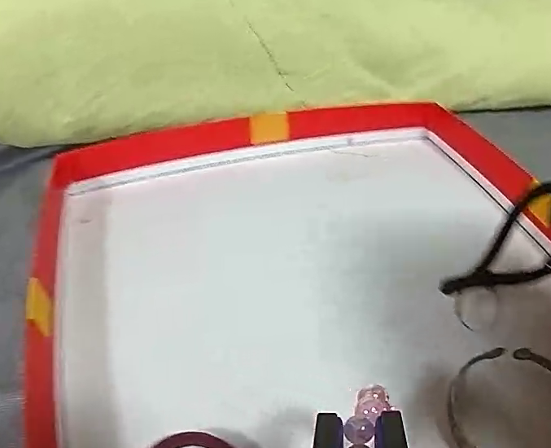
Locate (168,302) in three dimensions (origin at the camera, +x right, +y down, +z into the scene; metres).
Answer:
(-0.051, 0.035, 0.228)

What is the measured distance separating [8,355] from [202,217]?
0.421 feet

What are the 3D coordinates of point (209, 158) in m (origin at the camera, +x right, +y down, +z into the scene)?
(-0.043, -0.043, 0.322)

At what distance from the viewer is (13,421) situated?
184 mm

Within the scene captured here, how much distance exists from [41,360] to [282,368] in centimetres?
10.0

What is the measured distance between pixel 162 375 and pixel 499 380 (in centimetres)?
13.9

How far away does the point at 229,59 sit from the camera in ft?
1.178

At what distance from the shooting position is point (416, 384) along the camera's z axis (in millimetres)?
185

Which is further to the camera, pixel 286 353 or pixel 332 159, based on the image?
pixel 332 159

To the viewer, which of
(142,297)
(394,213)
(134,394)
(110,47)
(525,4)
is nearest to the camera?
(134,394)

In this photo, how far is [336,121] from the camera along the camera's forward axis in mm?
338

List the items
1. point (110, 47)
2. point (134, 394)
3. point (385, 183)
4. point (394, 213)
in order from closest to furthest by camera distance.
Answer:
point (134, 394), point (394, 213), point (385, 183), point (110, 47)

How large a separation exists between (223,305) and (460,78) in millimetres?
293

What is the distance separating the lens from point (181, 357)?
20.2 cm

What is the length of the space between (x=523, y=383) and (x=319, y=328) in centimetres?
9.1

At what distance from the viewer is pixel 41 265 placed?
22.1cm

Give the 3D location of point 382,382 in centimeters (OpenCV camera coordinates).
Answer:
(4.2, 6.2, 18.6)

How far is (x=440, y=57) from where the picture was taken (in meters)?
0.385

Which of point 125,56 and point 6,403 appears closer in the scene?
point 6,403

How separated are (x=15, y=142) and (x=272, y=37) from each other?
0.211 metres

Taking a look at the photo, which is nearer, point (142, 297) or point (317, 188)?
point (142, 297)

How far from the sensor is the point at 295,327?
0.696 feet

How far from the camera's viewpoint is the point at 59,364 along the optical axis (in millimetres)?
198
